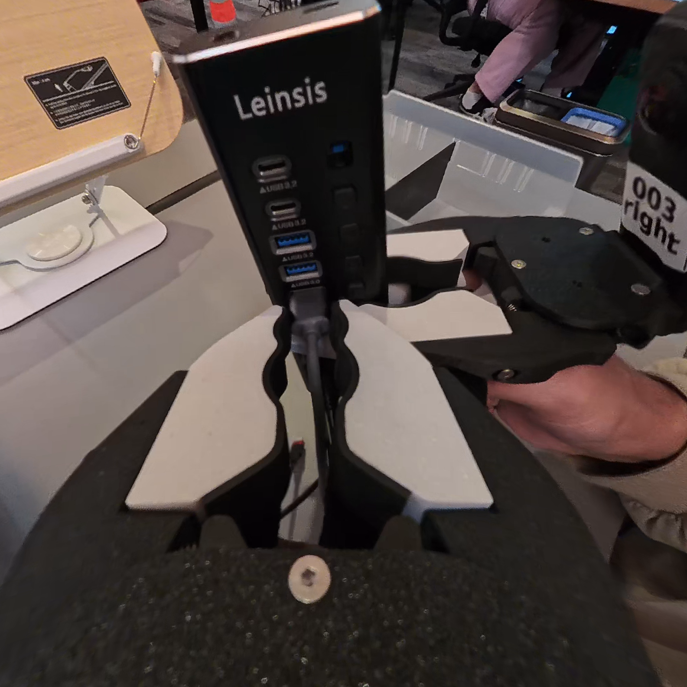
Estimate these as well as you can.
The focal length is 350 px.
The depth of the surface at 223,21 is 142.5 centimetres.
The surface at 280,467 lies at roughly 7.3 centimetres from the camera.
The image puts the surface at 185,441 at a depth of 7.2 centimetres.
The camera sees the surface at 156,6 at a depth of 297.6 centimetres.
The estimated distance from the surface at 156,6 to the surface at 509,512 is 458.4 centimetres.
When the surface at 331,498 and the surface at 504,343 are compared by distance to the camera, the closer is the surface at 504,343.
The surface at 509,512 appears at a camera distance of 6.4 centimetres.
